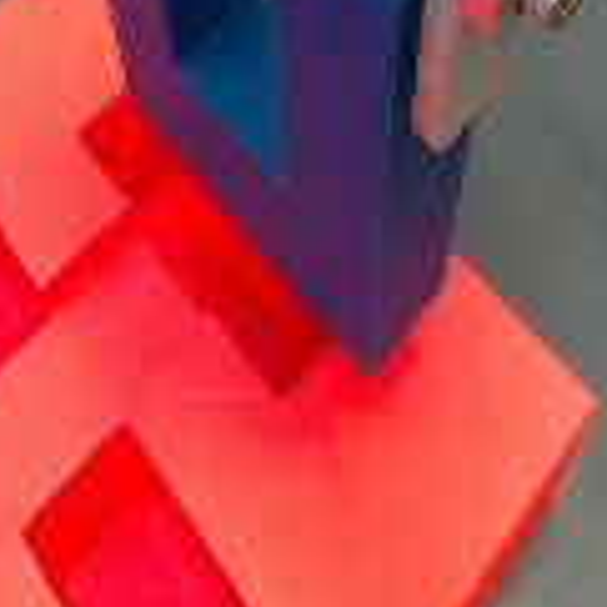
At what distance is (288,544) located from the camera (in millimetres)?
210

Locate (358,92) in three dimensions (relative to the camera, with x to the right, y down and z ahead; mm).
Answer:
(10, -28, 138)

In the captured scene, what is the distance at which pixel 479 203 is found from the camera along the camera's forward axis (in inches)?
12.30

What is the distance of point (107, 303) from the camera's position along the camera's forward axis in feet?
0.823

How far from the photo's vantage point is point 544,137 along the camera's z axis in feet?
1.060

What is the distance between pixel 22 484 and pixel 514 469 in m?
0.137

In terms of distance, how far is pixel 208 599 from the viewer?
0.817ft

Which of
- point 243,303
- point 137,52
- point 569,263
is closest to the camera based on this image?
point 137,52

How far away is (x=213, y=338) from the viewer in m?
0.234

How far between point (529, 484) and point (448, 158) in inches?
3.23

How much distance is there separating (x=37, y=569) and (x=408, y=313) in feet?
0.353

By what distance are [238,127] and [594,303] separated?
0.538ft

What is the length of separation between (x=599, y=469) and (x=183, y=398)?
142mm

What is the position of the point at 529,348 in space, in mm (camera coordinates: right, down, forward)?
(65, 10, 228)

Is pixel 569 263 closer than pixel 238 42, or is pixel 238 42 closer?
pixel 238 42

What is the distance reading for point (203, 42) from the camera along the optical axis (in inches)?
8.00

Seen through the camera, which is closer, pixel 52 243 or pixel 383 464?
pixel 383 464

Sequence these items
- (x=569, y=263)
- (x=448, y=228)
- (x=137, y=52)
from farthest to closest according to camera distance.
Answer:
(x=569, y=263) > (x=137, y=52) > (x=448, y=228)

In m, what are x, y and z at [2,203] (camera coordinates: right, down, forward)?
(-0.097, -0.025, 0.256)

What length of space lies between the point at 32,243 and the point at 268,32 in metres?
0.096

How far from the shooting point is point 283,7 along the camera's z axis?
14.2 centimetres

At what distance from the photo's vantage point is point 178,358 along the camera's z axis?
9.12 inches

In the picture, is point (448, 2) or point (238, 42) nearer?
point (448, 2)
